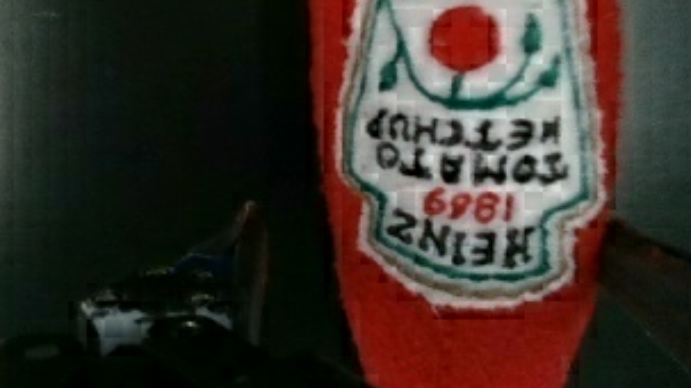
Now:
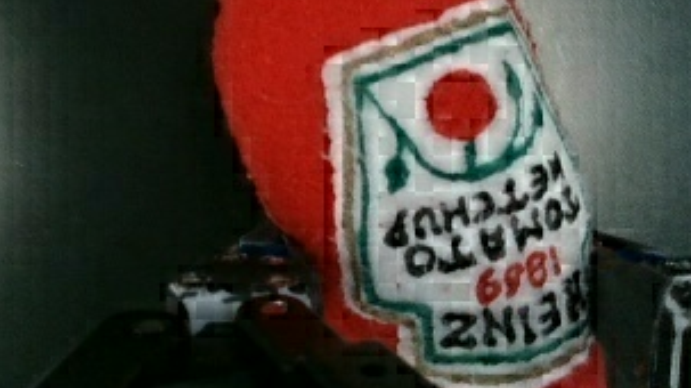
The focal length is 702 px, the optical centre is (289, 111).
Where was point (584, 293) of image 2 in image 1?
moved
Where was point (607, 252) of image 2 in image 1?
on the gripper
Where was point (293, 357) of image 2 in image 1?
on the gripper
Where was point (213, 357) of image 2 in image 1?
on the gripper
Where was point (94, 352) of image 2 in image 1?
on the gripper
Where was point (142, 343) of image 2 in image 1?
on the gripper
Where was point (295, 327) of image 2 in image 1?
on the gripper
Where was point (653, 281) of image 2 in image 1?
on the gripper
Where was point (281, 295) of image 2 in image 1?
on the gripper
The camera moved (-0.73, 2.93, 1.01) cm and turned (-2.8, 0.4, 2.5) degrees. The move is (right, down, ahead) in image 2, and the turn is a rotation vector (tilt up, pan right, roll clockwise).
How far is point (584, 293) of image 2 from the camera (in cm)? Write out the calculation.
In image 1: it moved, so can't triangulate
Depth ~ 13.9 cm
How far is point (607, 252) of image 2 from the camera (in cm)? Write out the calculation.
In image 1: it moves with the camera, so can't triangulate
Depth ~ 14.0 cm
